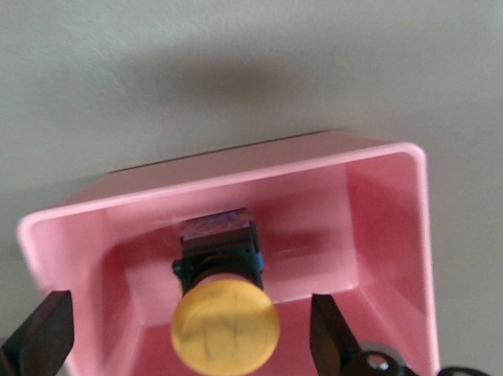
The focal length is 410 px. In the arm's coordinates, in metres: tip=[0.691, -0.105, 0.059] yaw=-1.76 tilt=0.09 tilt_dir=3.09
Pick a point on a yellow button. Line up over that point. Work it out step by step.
Yellow button: pixel (225, 325)
Going straight down, the gripper lands at: (195, 304)
Gap right in the image ≈ 0.011 m
Gap up in the image ≈ 0.004 m
Image right, in the arm's axes = (cos(yaw), sin(yaw)) = (cos(-1.76), sin(-1.76)) = (-0.188, -0.982)
Image up, in the arm's axes = (-sin(yaw), cos(yaw)) = (0.982, -0.188)
Move = gap right · image right + gap up · image up = 0.011 · (-0.188, -0.982) + 0.004 · (0.982, -0.188) = (0.002, -0.012) m
Goal = tip + move = (0.691, -0.105) + (0.002, -0.012) = (0.693, -0.117) m
Length of the move = √(0.002² + (-0.012)²) = 0.012 m
Already lined up (within 0.02 m)? 0.012 < 0.02, so yes
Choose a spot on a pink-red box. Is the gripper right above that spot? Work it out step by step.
Pink-red box: pixel (337, 202)
Going straight down, the gripper lands at: (195, 304)
Gap right in the image ≈ 0.075 m
Gap up in the image ≈ 0.022 m
Image right, in the arm's axes = (cos(yaw), sin(yaw)) = (cos(-1.76), sin(-1.76)) = (-0.188, -0.982)
Image up, in the arm's axes = (-sin(yaw), cos(yaw)) = (0.982, -0.188)
Move = gap right · image right + gap up · image up = 0.075 · (-0.188, -0.982) + 0.022 · (0.982, -0.188) = (0.008, -0.078) m
Goal = tip + move = (0.691, -0.105) + (0.008, -0.078) = (0.699, -0.183) m
Length of the move = √(0.008² + (-0.078)²) = 0.078 m
Lined up (within 0.02 m)? 0.078 ≥ 0.02, so no
